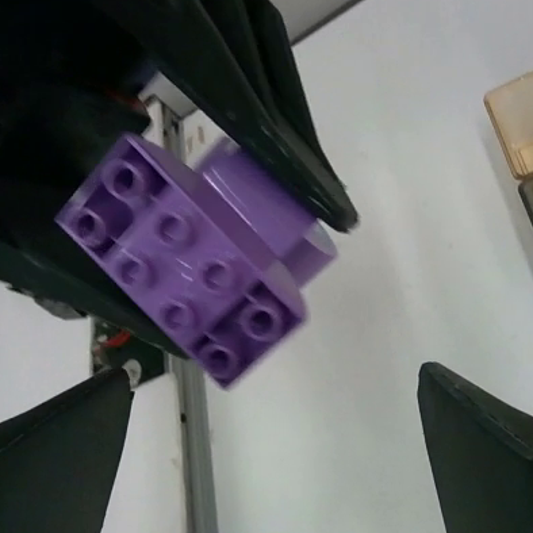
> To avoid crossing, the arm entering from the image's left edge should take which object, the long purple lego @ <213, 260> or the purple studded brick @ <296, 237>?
The long purple lego
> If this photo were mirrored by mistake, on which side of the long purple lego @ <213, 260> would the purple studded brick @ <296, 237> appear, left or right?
Left
